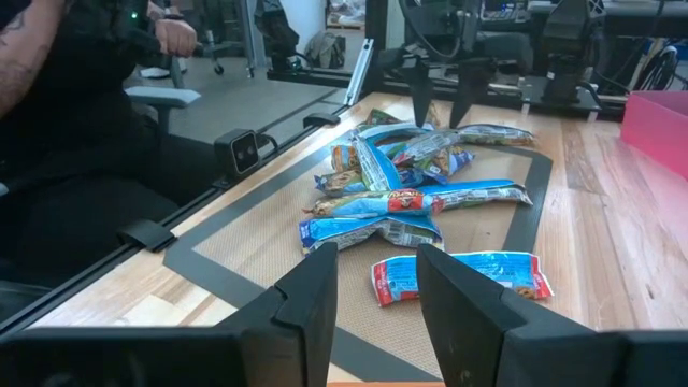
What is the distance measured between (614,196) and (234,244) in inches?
16.38

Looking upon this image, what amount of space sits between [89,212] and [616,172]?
2.143ft

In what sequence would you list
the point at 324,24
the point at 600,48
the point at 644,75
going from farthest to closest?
the point at 324,24, the point at 644,75, the point at 600,48

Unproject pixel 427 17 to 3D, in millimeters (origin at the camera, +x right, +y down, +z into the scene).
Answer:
(92, -198, 388)

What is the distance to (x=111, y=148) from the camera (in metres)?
0.50

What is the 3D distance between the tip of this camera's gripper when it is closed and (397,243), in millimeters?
204

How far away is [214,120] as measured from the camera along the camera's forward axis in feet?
8.60

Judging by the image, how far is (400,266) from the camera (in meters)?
0.27

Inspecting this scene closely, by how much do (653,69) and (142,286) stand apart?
1807 mm

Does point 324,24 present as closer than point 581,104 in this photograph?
No

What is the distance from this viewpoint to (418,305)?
0.26 meters

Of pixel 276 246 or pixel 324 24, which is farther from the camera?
pixel 324 24

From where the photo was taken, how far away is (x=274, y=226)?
348 millimetres

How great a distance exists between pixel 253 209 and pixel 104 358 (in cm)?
34.8

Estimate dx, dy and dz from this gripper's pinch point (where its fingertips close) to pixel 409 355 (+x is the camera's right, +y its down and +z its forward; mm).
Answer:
(31, 87, 118)

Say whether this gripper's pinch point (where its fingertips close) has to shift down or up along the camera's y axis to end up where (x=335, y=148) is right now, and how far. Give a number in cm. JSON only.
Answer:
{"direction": "up", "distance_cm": 7.4}

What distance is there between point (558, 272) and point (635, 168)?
0.899 feet

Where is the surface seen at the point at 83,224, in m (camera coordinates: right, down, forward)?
(-0.304, 0.034, 0.400)

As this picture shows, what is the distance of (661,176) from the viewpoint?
1.407 feet

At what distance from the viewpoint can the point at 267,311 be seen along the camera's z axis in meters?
0.06

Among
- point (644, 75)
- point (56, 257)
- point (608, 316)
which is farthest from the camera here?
point (644, 75)

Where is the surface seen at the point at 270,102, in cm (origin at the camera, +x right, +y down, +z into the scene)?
(-65.1, -79.5, 301.1)

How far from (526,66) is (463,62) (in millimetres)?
69

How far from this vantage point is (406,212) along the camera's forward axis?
309 millimetres

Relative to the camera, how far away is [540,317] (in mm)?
61

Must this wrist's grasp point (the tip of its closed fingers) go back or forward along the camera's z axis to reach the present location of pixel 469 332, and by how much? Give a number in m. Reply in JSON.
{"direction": "back", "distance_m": 0.040}

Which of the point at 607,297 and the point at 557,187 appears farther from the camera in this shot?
the point at 557,187
